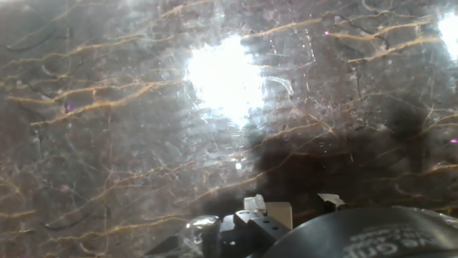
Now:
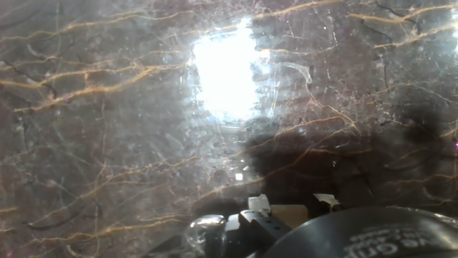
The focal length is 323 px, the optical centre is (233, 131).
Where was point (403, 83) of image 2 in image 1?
[374, 93]
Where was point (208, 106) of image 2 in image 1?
[203, 116]
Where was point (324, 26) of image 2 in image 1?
[303, 45]
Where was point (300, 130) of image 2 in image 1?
[285, 135]
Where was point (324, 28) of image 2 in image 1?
[303, 46]
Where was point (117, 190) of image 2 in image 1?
[123, 193]
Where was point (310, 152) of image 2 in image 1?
[294, 155]
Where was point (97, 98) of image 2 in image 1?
[104, 112]
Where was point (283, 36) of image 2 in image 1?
[267, 53]
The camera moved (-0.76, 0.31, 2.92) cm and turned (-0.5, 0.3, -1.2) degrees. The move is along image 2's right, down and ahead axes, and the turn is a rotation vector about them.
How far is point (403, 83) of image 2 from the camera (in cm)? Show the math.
Same point in image 1: (374, 93)
Lens distortion: small
Without the rotation = (374, 93) rotated by (0.5, -0.3, 1.2) degrees = (373, 93)
Disparity in x = 373 - 403 = -30 px
Pixels from centre = 373 - 233 = 140 px
Depth = (focal length * move right - pixels from centre * move ahead) / disparity = (323 * (-0.76) - 140 * 2.92) / (-30) = (-245.48 - 408.8) / (-30) = -654.28 / (-30) = 21.8 cm
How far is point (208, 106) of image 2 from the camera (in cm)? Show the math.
Same point in image 1: (203, 116)
Lens distortion: small
Without the rotation = (203, 116) rotated by (0.5, -0.3, 1.2) degrees = (202, 113)
Disparity in y = 113 - 106 = 7 px, too small to triangulate
Depth ≈ 22.9 cm
